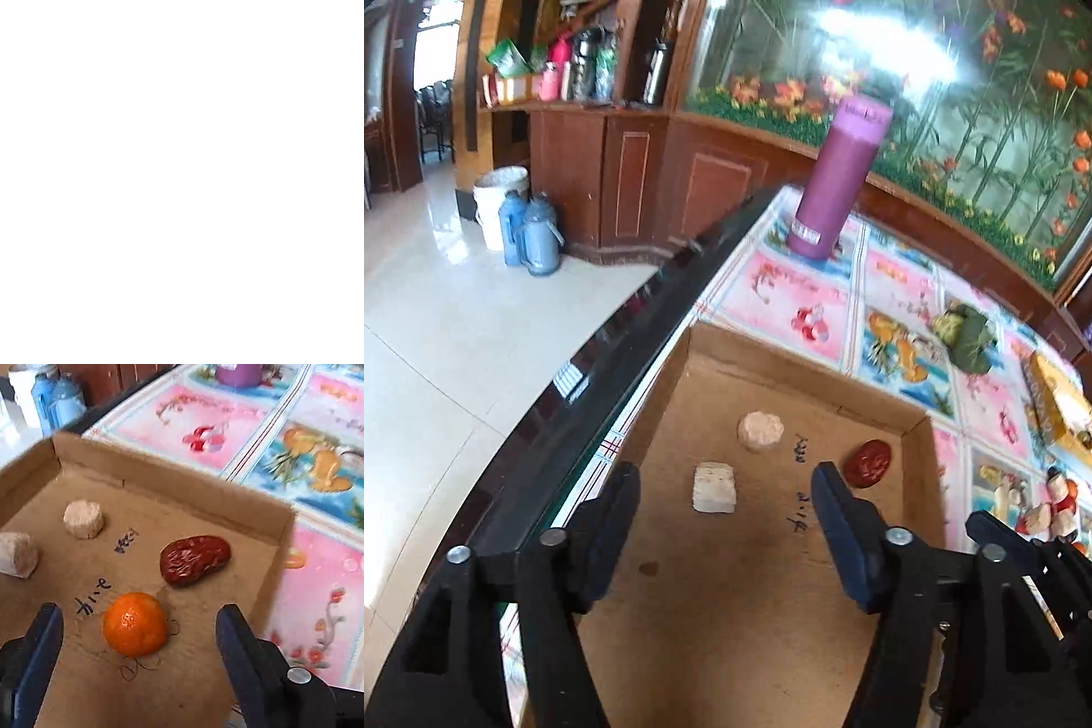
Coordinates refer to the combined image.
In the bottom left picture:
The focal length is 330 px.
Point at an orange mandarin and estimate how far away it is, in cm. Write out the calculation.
Position in the image: (135, 623)
Endpoints: (103, 637), (165, 613)
Span in the image = √((165 − 103)² + (637 − 613)²) = 66 px
Real span ≈ 3.2 cm
Depth = focal length × real span ÷ span in the image = 330 × 3.2 ÷ 66 = 16.0 cm
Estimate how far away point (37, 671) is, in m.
0.08
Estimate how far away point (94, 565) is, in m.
0.21
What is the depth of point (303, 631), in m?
0.17
